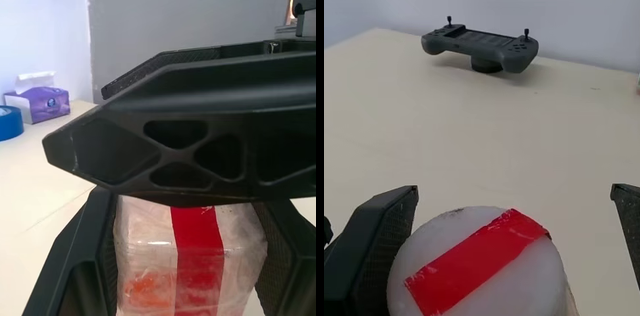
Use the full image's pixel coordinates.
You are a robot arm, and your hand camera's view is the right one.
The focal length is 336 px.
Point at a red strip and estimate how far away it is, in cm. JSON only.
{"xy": [477, 279], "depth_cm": 7.0}
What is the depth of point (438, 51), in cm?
58.5
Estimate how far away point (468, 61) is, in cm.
63.0
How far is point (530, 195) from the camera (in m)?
0.343
